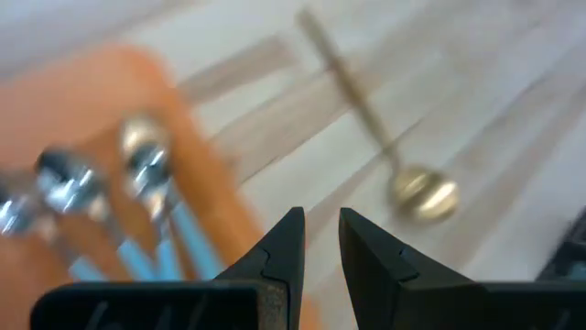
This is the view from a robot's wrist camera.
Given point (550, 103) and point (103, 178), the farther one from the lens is point (550, 103).
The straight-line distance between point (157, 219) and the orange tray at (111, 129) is 6.6 centimeters.
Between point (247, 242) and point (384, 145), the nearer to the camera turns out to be point (247, 242).
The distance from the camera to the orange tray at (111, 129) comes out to 19.1 centimeters.
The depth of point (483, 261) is 26.5 centimeters.
